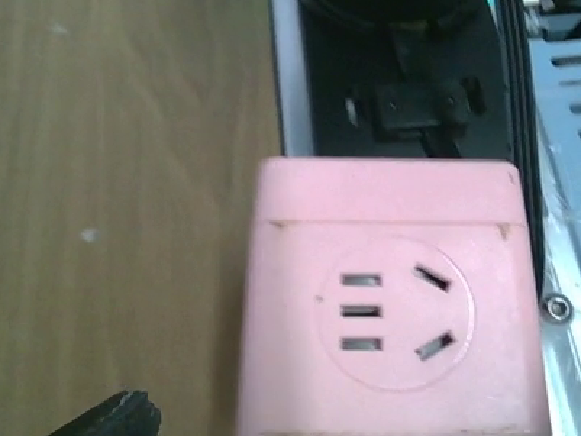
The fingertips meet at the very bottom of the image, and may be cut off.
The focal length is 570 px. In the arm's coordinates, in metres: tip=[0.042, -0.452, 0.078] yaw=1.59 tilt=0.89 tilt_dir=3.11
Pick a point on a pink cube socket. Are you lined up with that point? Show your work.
Pink cube socket: pixel (394, 330)
Where the gripper would land if lowered vertically: (379, 428)
Gap right in the image ~ 0.003 m
Gap up in the image ~ 0.017 m
Image right, in the arm's axes = (cos(yaw), sin(yaw)) = (cos(1.59), sin(1.59)) = (-0.019, 1.000)
Image up, in the arm's axes = (-sin(yaw), cos(yaw)) = (-1.000, -0.019)
Move = gap right * image right + gap up * image up = 0.003 * (-0.019, 1.000) + 0.017 * (-1.000, -0.019) = (-0.017, 0.003) m
Target = tip + move = (0.042, -0.452) + (-0.017, 0.003) = (0.025, -0.449) m
Distance to move = sqrt((-0.017)**2 + 0.003**2) = 0.017 m
Lined up (within 0.02 m)? 0.017 < 0.02, so yes
